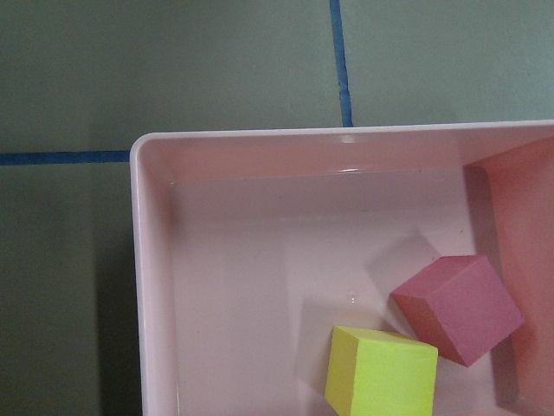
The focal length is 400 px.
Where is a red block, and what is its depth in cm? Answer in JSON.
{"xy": [456, 303], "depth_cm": 30.5}
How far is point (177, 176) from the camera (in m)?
0.330
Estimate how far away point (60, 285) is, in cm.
32.1
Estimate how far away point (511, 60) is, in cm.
41.7
